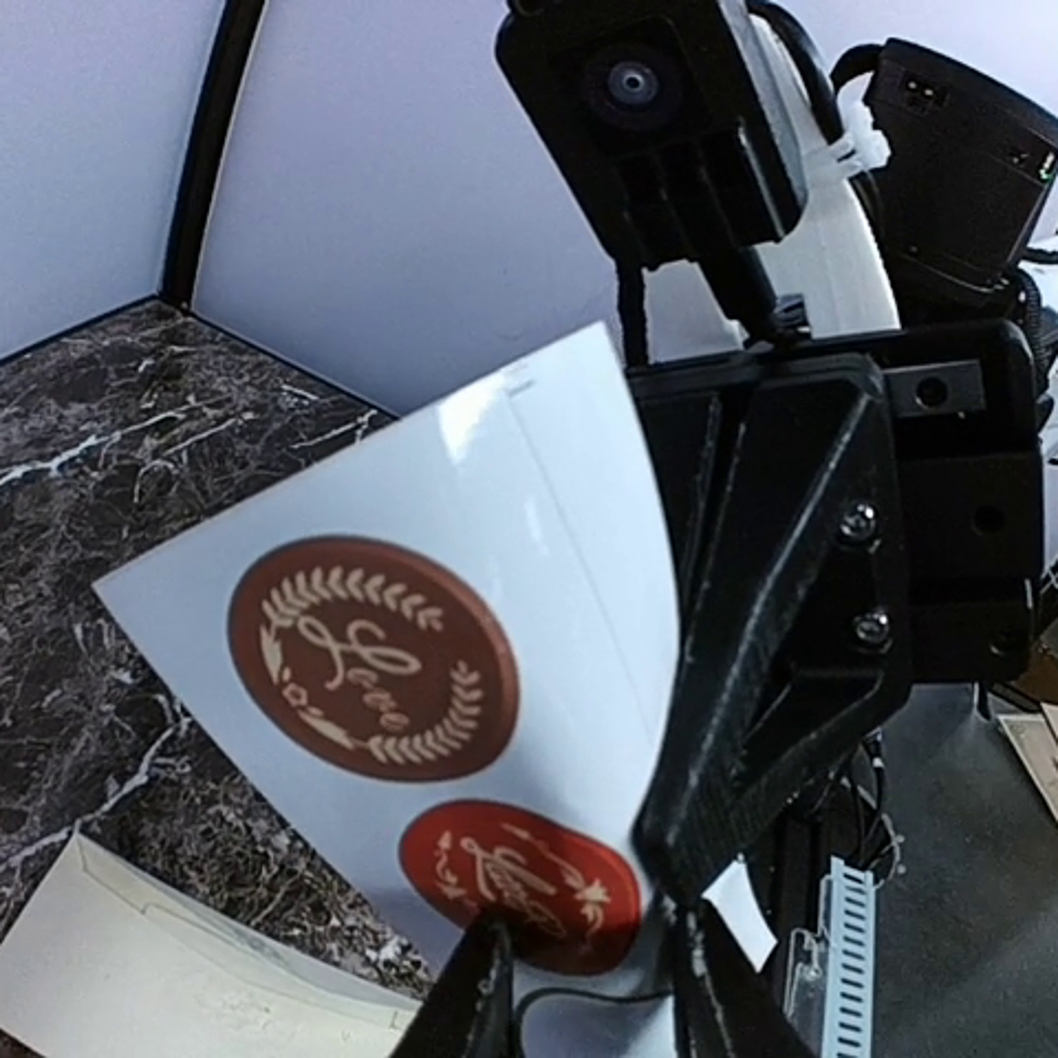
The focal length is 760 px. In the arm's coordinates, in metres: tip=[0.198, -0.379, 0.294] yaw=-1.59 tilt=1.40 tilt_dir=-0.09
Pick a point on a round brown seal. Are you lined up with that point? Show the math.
Round brown seal: at (369, 651)
Spot straight below the gripper: (596, 932)
Gap right in the image ≈ -0.038 m
Gap up in the image ≈ 0.008 m
Image right, in the arm's axes = (cos(yaw), sin(yaw)) = (cos(-1.59), sin(-1.59)) = (-0.019, -1.000)
Image up, in the arm's axes = (-sin(yaw), cos(yaw)) = (1.000, -0.019)
Move = gap right × image right + gap up × image up = -0.038 × (-0.019, -1.000) + 0.008 × (1.000, -0.019) = (0.009, 0.038) m
New position = tip + move = (0.198, -0.379) + (0.009, 0.038) = (0.207, -0.341) m
Length of the move = √(0.009² + 0.038²) = 0.039 m
Lined up (within 0.02 m)? 0.039 ≥ 0.02, so no
